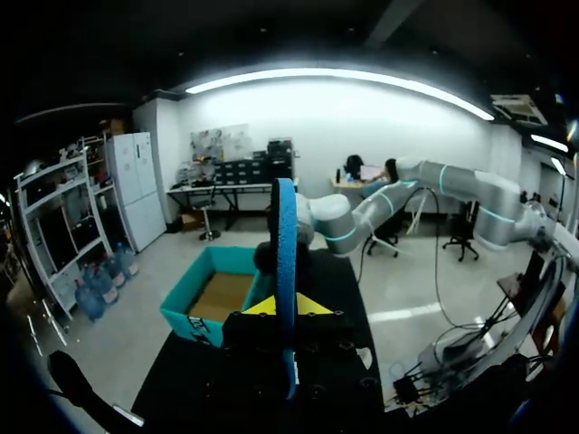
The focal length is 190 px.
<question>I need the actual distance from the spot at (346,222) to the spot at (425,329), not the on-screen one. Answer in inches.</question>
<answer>roughly 59.6 in</answer>
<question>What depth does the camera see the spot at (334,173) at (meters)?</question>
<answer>I'd estimate 3.067 m.</answer>
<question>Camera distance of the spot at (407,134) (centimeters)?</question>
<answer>Somewhere near 262.0 cm.</answer>
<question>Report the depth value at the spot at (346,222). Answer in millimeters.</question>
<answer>Depth: 486 mm.</answer>
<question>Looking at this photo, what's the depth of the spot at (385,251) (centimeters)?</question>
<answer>Its depth is about 230.4 cm.</answer>
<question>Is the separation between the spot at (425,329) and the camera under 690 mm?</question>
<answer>No</answer>
